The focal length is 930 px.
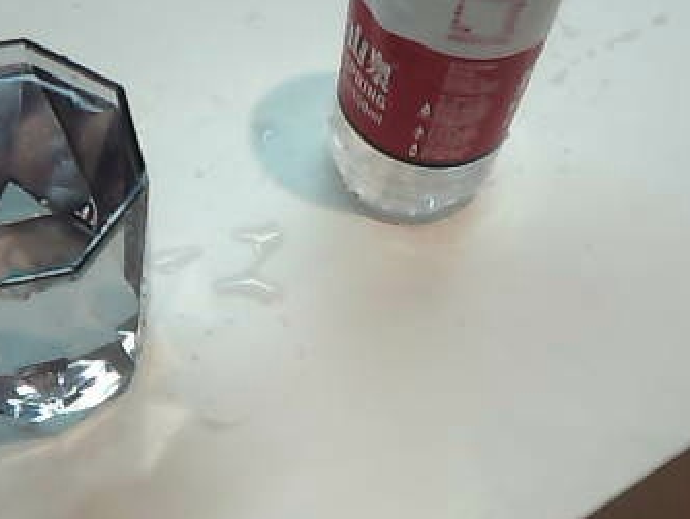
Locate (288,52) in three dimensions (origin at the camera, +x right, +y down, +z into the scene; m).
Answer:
(-0.025, -0.088, 0.408)

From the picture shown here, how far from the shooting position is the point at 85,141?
10.83 inches

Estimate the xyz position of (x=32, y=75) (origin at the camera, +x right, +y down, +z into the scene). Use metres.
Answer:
(-0.087, -0.051, 0.262)

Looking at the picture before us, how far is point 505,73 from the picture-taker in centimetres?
30.8

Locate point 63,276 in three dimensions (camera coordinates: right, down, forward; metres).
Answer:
(-0.069, 0.004, 0.226)

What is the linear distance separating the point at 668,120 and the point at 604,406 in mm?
141

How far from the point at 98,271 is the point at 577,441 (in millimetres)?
179

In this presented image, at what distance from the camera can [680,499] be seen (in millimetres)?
1125

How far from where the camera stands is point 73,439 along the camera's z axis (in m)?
0.306

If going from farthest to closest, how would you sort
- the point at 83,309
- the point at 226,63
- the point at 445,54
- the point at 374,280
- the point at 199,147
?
the point at 226,63, the point at 199,147, the point at 374,280, the point at 445,54, the point at 83,309

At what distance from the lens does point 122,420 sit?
31.2cm

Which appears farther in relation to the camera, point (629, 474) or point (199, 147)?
point (199, 147)

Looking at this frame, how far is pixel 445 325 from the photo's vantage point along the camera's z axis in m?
0.346

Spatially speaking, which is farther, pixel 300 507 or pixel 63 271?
pixel 300 507

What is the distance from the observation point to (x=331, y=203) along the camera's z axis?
0.369 metres

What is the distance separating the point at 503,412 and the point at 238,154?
0.145 meters

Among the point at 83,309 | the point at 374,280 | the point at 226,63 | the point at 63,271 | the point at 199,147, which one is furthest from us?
the point at 226,63

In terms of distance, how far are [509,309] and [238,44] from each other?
0.163 metres

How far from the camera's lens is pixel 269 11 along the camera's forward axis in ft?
1.376

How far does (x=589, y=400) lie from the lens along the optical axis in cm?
33.6

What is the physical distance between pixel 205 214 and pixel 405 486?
0.423 ft

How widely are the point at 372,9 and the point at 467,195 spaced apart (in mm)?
99

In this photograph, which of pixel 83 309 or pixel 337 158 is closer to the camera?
pixel 83 309
